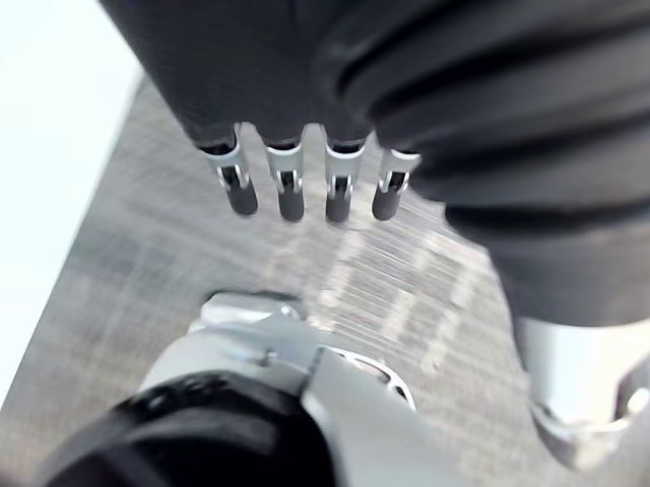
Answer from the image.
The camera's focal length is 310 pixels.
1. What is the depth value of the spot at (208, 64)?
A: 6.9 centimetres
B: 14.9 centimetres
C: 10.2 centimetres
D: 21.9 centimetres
A
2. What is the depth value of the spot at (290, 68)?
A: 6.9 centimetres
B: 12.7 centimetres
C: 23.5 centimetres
A
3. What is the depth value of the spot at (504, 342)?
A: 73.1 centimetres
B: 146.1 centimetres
A
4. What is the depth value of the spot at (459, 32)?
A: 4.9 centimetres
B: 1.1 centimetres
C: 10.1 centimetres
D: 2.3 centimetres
A
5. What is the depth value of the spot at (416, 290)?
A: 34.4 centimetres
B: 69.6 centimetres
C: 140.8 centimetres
B
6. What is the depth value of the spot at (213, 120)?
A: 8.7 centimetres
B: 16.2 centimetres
A
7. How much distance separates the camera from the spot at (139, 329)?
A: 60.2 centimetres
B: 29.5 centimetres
A
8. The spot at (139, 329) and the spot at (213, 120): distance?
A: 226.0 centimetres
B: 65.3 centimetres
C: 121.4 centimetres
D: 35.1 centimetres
B
